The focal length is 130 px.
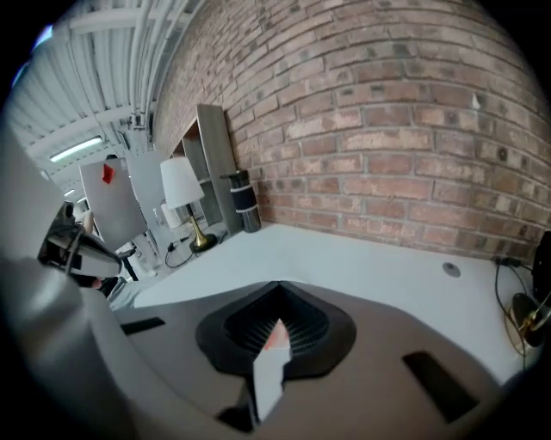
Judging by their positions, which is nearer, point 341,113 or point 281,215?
point 341,113

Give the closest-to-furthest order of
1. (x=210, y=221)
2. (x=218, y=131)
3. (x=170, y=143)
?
(x=218, y=131)
(x=210, y=221)
(x=170, y=143)

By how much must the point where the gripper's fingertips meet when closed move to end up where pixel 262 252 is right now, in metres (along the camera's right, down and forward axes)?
(-0.045, 0.058, 0.306)

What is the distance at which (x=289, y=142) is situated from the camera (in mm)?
391

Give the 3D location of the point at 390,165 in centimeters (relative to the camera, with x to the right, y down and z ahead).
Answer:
(27.6, -13.0, 24.9)

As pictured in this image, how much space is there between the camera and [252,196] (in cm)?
49.8

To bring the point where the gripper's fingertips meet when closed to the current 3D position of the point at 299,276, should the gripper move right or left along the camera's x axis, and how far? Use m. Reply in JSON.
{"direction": "right", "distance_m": 0.058}

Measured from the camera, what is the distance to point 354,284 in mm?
245

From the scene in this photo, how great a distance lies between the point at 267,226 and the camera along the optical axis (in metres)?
0.575

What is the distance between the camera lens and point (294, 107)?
1.073 feet

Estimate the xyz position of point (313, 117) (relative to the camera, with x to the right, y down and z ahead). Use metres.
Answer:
(0.102, -0.288, 0.311)

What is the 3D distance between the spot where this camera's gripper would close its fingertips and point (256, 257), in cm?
30.0

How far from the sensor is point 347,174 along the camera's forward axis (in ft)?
1.073

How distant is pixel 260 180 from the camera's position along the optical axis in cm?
54.2

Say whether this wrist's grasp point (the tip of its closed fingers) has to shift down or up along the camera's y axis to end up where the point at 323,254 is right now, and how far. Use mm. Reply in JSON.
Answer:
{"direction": "down", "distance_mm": 52}

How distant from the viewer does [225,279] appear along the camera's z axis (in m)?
0.322

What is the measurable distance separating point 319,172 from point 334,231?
0.203 m

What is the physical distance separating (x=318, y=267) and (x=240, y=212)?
0.350 metres

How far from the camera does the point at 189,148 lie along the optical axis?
59.7 cm

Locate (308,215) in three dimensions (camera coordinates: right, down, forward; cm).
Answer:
(11.1, -1.0, 46.4)

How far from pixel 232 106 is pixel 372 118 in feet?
1.823

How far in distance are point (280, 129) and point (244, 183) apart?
22.9 centimetres

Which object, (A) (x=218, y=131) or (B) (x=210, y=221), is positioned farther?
(B) (x=210, y=221)

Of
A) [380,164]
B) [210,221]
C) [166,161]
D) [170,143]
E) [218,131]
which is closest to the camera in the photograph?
[380,164]

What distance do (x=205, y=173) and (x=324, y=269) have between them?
78.4 cm

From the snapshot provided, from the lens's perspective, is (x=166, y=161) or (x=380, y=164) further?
(x=166, y=161)

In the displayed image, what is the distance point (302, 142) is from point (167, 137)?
192.5 centimetres
